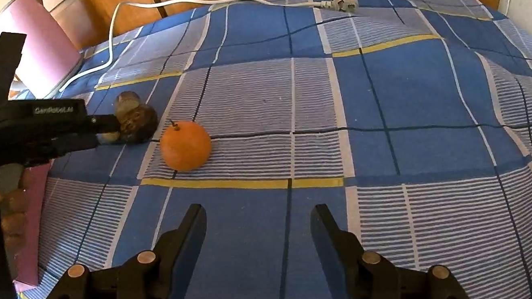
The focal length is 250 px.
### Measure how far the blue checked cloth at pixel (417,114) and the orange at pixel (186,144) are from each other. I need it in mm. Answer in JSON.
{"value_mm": 189}

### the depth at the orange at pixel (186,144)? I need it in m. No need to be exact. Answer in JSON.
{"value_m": 0.18}

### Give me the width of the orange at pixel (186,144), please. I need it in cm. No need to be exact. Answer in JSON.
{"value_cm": 4}

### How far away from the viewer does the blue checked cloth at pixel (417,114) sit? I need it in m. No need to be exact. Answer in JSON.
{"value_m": 0.18}

